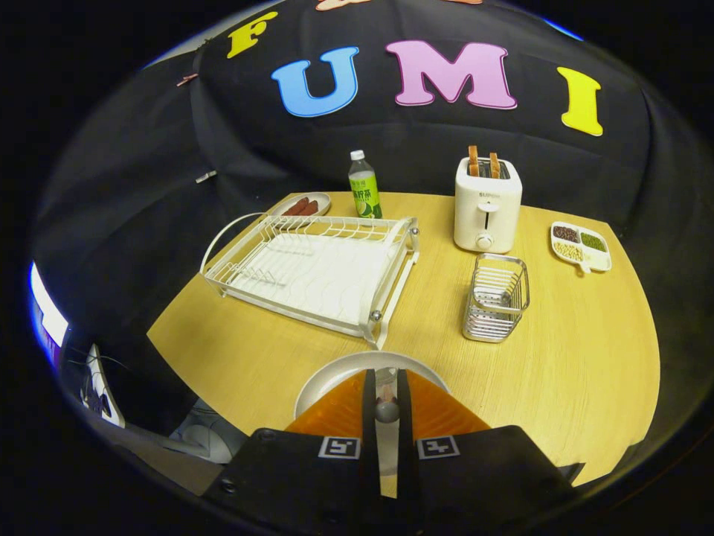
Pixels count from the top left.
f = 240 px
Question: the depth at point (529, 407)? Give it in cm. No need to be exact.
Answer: 19 centimeters, roughly.

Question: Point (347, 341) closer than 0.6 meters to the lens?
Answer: yes

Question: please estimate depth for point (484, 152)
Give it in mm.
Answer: Close to 565 millimeters.

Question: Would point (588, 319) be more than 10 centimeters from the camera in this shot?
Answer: yes

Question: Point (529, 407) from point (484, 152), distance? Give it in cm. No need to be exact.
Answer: Straight line: 72 centimeters.

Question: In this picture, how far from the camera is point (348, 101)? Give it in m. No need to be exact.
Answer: It's roughly 0.58 meters from the lens.

